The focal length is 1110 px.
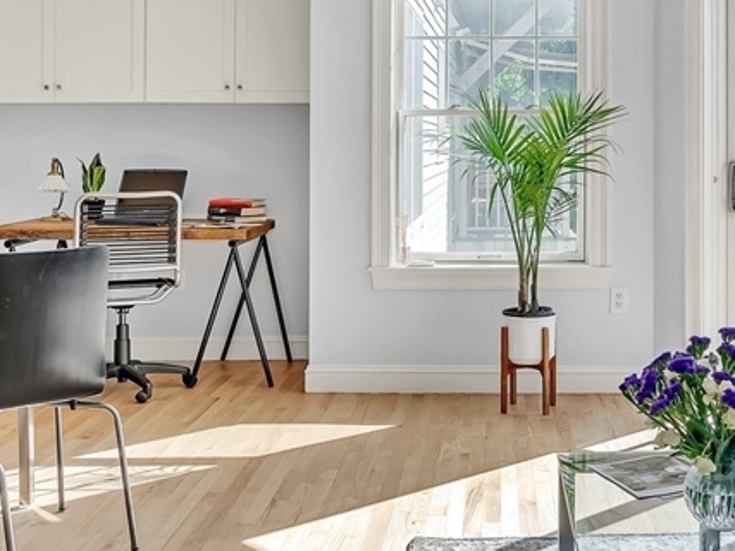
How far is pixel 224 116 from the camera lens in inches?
239

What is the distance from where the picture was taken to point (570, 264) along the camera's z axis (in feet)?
16.9

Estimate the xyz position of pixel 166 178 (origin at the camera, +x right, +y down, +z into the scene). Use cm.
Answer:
(-103, -52, 602)

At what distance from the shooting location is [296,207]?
6.08 metres

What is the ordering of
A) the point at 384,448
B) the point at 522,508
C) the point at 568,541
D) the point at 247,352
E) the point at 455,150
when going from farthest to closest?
the point at 247,352, the point at 455,150, the point at 384,448, the point at 522,508, the point at 568,541

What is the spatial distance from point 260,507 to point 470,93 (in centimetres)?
224

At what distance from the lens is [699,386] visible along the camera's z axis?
7.08 feet

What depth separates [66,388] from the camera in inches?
131

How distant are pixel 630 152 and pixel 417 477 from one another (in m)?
1.89

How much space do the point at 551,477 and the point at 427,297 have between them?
1.48 m

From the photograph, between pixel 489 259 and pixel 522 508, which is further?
pixel 489 259

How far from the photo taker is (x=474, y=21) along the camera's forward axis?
514 cm

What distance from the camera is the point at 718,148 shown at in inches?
189

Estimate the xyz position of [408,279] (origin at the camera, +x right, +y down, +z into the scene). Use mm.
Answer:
(199, 18, 5238)

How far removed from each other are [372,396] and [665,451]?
2.81 m

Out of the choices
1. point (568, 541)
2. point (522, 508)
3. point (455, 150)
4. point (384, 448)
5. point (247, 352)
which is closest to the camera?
point (568, 541)

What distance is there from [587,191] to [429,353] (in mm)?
1067

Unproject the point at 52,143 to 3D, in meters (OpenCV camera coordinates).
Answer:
(-1.65, -0.71, 6.21)

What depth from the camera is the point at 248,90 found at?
5.73 meters

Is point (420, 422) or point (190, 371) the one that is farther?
point (190, 371)

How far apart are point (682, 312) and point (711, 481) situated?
114 inches

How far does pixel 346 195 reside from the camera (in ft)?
17.3

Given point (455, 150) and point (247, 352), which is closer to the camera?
point (455, 150)
